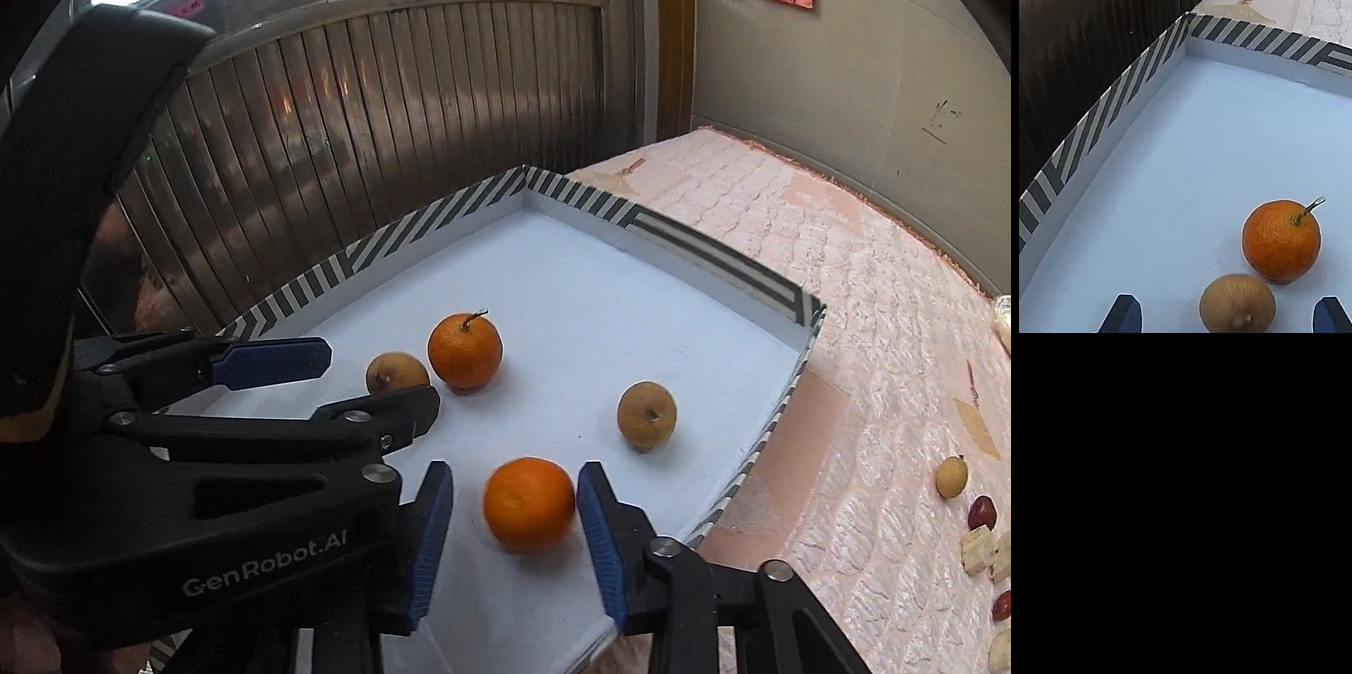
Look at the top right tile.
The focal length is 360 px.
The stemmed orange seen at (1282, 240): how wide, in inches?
around 1.2 inches
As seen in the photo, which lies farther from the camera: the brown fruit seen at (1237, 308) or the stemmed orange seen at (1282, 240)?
the stemmed orange
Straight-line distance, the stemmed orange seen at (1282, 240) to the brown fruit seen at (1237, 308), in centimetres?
around 3.4 centimetres
